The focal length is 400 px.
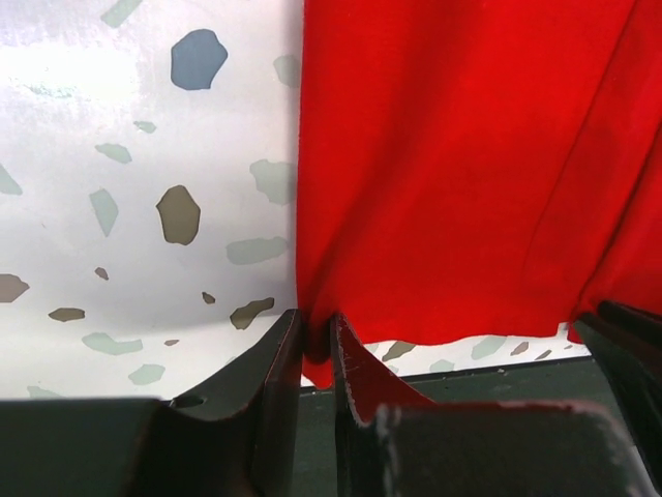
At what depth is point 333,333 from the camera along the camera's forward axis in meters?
0.118

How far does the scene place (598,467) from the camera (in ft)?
0.100

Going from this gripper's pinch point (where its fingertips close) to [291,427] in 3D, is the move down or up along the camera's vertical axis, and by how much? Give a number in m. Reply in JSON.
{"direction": "down", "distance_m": 0.023}

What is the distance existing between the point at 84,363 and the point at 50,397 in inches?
1.10

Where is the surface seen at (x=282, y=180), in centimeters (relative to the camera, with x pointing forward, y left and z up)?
(12.4, 1.7, 2.2)

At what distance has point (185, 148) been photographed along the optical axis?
0.366 feet

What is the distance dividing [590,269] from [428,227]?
85 millimetres

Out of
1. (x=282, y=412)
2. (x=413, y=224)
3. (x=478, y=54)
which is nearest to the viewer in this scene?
(x=282, y=412)

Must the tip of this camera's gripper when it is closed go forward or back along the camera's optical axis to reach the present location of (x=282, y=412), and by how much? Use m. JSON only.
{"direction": "back", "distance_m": 0.059}

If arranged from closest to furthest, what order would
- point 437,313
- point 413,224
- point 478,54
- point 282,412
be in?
point 282,412
point 478,54
point 413,224
point 437,313

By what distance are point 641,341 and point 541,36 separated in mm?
129

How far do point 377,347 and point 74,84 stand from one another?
14.4cm

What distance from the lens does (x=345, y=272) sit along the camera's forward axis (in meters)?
0.144

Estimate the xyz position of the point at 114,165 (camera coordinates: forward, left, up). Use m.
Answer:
(0.109, 0.061, 0.024)

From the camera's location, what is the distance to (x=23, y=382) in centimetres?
14.5

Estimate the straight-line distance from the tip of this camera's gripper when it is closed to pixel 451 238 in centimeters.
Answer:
5.8

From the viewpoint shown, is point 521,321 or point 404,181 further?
point 521,321

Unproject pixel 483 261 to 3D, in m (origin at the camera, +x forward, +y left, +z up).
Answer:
(0.160, -0.058, -0.004)

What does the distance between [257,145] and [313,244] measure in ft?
0.125

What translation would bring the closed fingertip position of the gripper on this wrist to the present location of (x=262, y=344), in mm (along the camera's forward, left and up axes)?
(-41, 12, 0)

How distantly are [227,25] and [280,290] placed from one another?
3.42 inches

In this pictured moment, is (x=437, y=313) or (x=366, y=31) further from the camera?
(x=437, y=313)

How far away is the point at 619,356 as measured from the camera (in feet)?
0.555

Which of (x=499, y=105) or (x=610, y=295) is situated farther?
(x=610, y=295)

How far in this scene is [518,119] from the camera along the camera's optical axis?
13.1cm

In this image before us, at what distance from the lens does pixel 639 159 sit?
0.488 feet

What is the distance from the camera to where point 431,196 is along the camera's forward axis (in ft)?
0.452
